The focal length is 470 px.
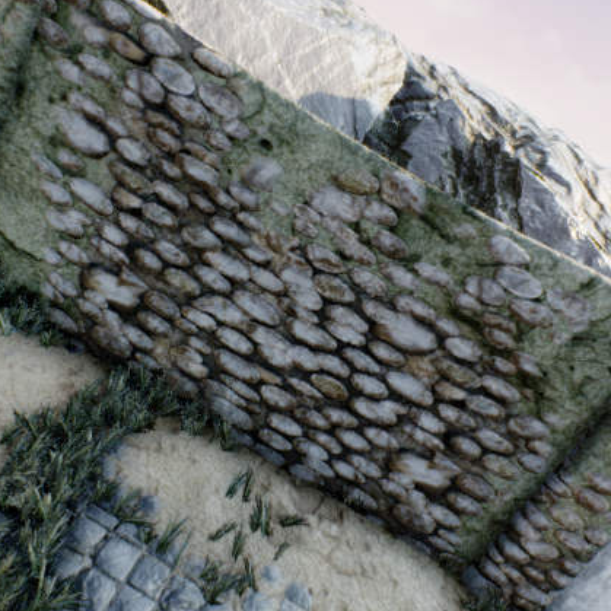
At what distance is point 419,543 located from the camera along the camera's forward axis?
4.54 meters

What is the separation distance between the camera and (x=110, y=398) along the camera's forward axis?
13.5ft

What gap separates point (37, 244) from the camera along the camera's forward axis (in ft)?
14.4

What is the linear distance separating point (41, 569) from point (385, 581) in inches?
104

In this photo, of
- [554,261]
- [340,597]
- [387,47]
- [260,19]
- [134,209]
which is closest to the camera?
[554,261]

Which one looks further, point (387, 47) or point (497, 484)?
point (387, 47)

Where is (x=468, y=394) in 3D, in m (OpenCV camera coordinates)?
(1.41, 0.75, 3.99)

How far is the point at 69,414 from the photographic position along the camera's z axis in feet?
12.6

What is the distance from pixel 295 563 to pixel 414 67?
37.1 ft

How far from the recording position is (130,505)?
3.34m

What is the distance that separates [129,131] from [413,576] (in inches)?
180

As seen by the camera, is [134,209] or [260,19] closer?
[134,209]

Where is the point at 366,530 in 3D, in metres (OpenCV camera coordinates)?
(0.58, 2.07, 4.47)

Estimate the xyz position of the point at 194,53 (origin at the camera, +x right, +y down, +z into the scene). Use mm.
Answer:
(-869, -2005, 3610)

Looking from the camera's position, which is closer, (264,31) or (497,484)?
(497,484)

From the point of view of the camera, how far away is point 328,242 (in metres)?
3.84

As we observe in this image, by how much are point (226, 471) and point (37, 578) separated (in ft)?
5.27

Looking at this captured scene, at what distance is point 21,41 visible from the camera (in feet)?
12.5

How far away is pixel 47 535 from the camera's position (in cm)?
299

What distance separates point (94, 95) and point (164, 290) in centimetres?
173

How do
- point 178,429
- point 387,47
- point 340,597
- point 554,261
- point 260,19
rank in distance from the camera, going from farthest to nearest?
point 387,47 → point 260,19 → point 178,429 → point 340,597 → point 554,261

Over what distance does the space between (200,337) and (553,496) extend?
336cm

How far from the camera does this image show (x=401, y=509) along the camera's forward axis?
448 centimetres
